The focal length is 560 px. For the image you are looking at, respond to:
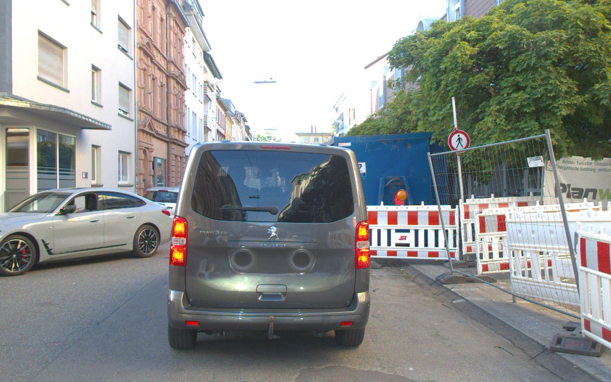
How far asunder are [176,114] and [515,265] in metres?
31.3

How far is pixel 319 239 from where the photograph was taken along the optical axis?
15.8 ft

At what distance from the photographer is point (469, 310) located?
6942 millimetres

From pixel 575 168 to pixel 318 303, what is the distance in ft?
24.7

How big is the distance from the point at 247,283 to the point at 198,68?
4375 cm

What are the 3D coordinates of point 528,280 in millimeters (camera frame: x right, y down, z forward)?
(2774, 1057, 6873)

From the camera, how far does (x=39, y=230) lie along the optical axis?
9.80 metres

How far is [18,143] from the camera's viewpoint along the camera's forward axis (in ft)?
63.8

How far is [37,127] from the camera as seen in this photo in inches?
622

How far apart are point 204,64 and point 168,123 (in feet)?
62.6

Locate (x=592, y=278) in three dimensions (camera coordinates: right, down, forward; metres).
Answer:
(2.57, 0.74, 4.95)

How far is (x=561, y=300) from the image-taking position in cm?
630

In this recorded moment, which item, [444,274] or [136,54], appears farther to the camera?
[136,54]

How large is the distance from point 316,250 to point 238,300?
2.52 ft

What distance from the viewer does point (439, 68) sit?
11102 millimetres

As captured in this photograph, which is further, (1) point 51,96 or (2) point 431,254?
(1) point 51,96

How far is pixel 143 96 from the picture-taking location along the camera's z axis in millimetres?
27806

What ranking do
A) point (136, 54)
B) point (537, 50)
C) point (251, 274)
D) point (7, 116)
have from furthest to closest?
1. point (136, 54)
2. point (7, 116)
3. point (537, 50)
4. point (251, 274)

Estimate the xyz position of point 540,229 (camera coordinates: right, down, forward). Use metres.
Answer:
(2.81, 0.44, 6.61)

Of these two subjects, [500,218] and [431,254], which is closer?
[500,218]

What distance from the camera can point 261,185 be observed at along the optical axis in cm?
484

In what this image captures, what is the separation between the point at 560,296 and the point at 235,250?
12.9 ft

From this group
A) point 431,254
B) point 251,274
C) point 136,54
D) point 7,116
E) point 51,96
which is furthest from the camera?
point 136,54
